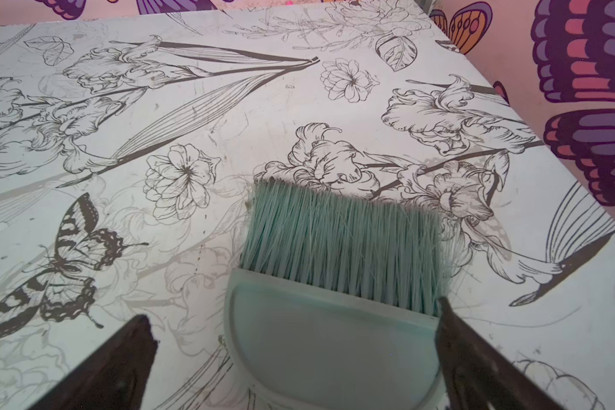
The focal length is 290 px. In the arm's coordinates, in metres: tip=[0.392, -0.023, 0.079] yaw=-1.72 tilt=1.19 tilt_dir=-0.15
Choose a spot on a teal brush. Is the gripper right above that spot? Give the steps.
Teal brush: at (339, 284)
Where the gripper would land: (293, 368)
Offset right in the image ≈ 0.026 m
Offset up in the image ≈ 0.037 m
Image right, in the arm's axes = (cos(yaw), sin(yaw)) = (cos(-1.72), sin(-1.72)) = (-0.149, -0.989)
Image up, in the arm's axes = (-sin(yaw), cos(yaw)) = (0.989, -0.149)
Move = offset right × image right + offset up × image up = 0.026 × (-0.149, -0.989) + 0.037 × (0.989, -0.149) = (0.033, -0.031) m
Target = tip + move = (0.392, -0.023) + (0.033, -0.031) = (0.425, -0.054) m
Length of the move = √(0.033² + (-0.031)²) = 0.045 m
Lined up (within 0.02 m)? 0.045 ≥ 0.02, so no
